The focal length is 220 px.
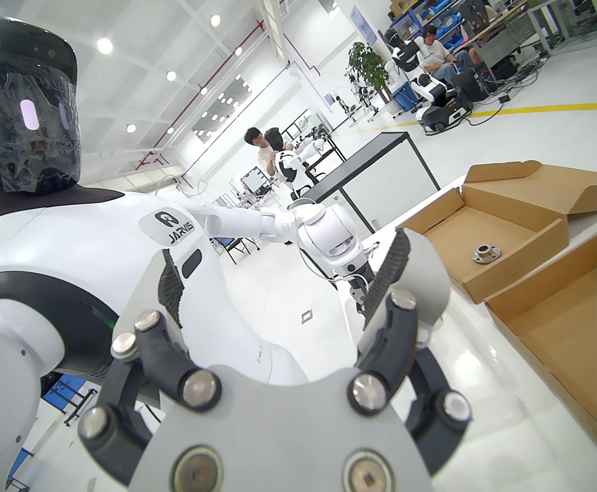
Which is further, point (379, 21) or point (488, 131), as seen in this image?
point (379, 21)

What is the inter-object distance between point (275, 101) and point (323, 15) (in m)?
1.960

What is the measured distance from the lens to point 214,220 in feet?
1.809

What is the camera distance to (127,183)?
525.3 cm

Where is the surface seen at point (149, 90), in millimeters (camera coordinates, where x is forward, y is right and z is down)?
(4264, -2732, -2926)

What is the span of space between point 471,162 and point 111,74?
5.219m

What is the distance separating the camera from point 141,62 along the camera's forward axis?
3.568 m

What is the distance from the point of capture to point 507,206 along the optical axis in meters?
0.499

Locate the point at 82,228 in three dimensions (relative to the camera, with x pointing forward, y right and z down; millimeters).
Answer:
(263, -247, -12)

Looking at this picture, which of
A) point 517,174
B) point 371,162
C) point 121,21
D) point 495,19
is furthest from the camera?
point 121,21

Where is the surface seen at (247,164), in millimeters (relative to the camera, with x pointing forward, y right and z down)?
(5673, -1047, -1886)

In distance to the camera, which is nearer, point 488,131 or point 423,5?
point 488,131

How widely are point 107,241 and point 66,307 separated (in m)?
0.083

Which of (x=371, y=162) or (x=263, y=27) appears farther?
(x=263, y=27)

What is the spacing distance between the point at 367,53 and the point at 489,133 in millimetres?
2853

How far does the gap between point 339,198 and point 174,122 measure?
6294mm

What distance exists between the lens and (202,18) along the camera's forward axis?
12.144ft

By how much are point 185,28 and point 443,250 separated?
5330mm

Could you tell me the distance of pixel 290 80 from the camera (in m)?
5.222

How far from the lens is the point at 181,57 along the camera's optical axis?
164.31 inches

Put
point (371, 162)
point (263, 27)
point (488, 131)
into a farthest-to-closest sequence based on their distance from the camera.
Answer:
point (263, 27) → point (488, 131) → point (371, 162)

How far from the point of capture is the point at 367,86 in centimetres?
420.2

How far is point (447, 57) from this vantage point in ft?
10.375
